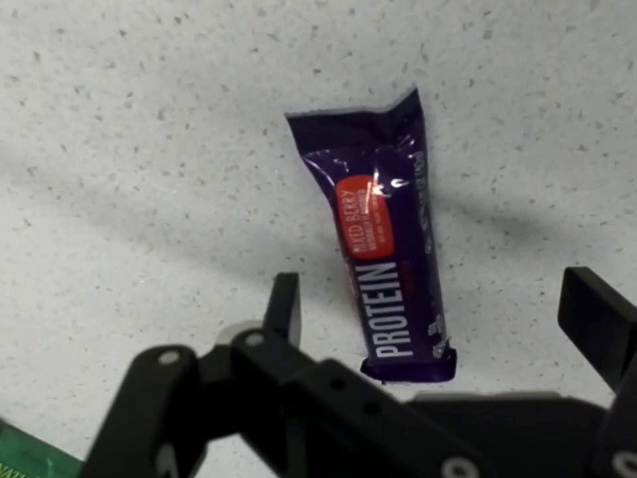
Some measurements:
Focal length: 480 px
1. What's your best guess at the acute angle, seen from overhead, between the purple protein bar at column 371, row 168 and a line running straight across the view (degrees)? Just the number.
76
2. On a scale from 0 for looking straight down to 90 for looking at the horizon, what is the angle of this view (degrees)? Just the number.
35
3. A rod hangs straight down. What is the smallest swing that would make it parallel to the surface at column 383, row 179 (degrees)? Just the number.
82
